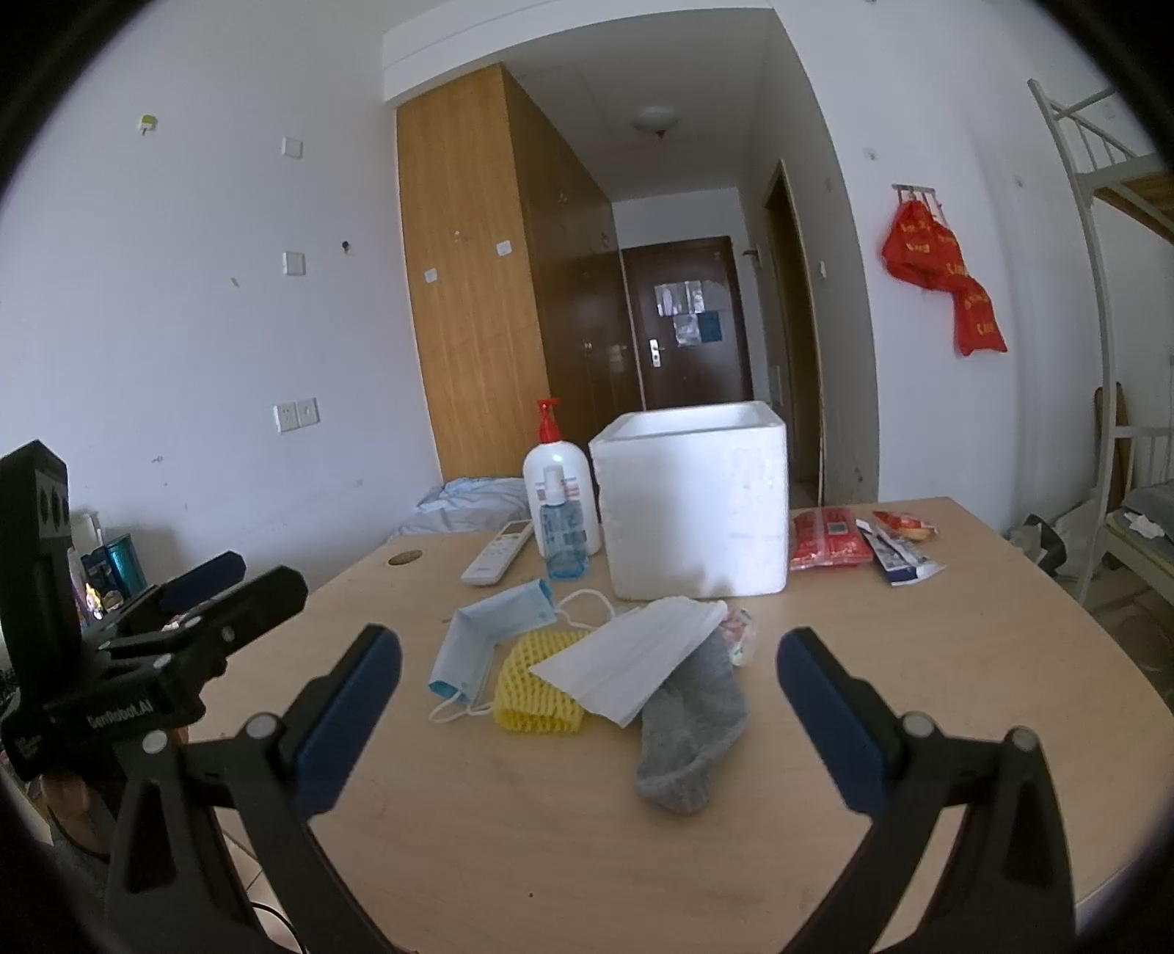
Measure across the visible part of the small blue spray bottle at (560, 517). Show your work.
True size ≈ 13.0 cm
Opposite edges: (553, 465), (570, 579)
Size in the image = √((570 - 553)² + (579 - 465)²) = 115 px
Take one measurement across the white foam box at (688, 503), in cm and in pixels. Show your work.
True size ≈ 17.1 cm
Opposite edges: (600, 512), (788, 495)
Size in the image = √((788 - 600)² + (512 - 495)²) = 189 px
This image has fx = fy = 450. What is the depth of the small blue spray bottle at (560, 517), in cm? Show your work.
Distance from the camera = focal length · true size / size in the image = 450 · 13.0 / 115 = 50.9 cm
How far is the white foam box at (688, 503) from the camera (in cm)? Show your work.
Distance from the camera = focal length · true size / size in the image = 450 · 17.1 / 189 = 40.7 cm
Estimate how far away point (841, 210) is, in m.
1.256
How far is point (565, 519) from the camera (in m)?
0.498
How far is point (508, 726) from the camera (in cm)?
28.2
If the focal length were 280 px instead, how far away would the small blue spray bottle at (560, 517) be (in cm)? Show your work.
Distance from the camera = focal length · true size / size in the image = 280 · 13.0 / 115 = 31.7 cm
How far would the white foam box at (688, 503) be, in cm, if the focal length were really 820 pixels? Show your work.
Distance from the camera = focal length · true size / size in the image = 820 · 17.1 / 189 = 74.2 cm
